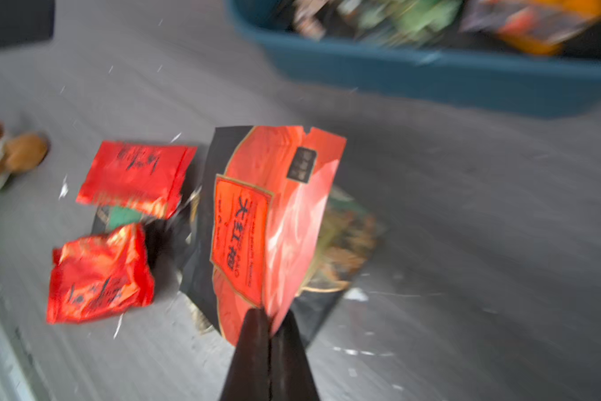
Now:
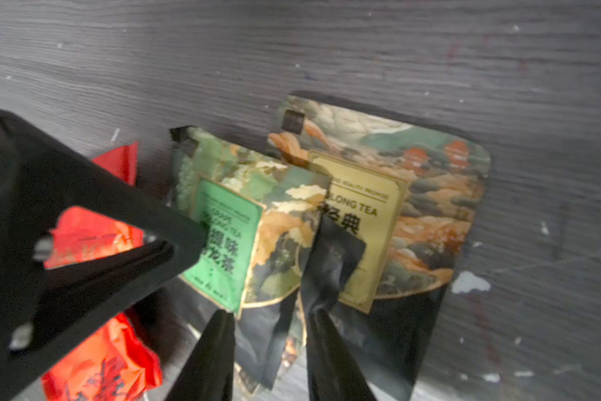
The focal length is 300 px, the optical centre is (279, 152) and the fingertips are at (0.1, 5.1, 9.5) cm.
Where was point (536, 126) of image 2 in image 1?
[408, 222]
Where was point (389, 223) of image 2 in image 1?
[324, 246]
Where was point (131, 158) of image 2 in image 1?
[186, 158]
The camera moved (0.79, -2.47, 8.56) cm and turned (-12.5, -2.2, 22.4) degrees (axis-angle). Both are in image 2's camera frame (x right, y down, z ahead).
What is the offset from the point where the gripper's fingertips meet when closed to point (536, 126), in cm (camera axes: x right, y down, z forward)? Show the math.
Same point in image 1: (408, 222)
Lens distortion: small
With the camera's turn undone = (408, 222) rotated by (12.5, 2.2, -22.4) degrees = (425, 101)
Parallax in x = 425 - 536 = -111 px
Pixels from centre = 425 - 279 = 146 px
Depth = (focal length * move right - pixels from centre * move ahead) / parallax = (300 * 0.79 - 146 * 8.56) / (-111) = (237 - 1249.76) / (-111) = -1012.76 / (-111) = 9.1 cm
Right of the camera = (x - centre x) * depth / focal length = (536 - 279) * 9.1 / 300 = 7.8 cm
Down from the camera = (y - centre y) * depth / focal length = (126 - 152) * 9.1 / 300 = -0.8 cm
Offset = (right, down, depth) - fingertips = (7.8, -0.8, 9.1) - (0.1, 5.1, 9.5) = (7.7, -5.9, -0.4) cm
Between the fingers? no
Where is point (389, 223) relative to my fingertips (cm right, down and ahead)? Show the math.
Same point in image 1: (324, 246)
Lens distortion: small
With the camera's turn undone = (324, 246) rotated by (12.5, 2.2, -22.4) degrees = (353, 154)
Parallax in y = 154 - 223 = -69 px
Pixels from centre = 154 - 152 = 2 px
Depth = (focal length * move down - pixels from centre * move ahead) / parallax = (300 * (-2.47) - 2 * 8.56) / (-69) = (-741 - 17.12) / (-69) = -758.12 / (-69) = 11.0 cm
Right of the camera ~ 4.1 cm
Down from the camera ~ 2.4 cm
Offset = (right, down, depth) - fingertips = (4.1, 2.4, 11.0) - (0.1, 5.1, 9.5) = (4.0, -2.7, 1.5) cm
Between the fingers? no
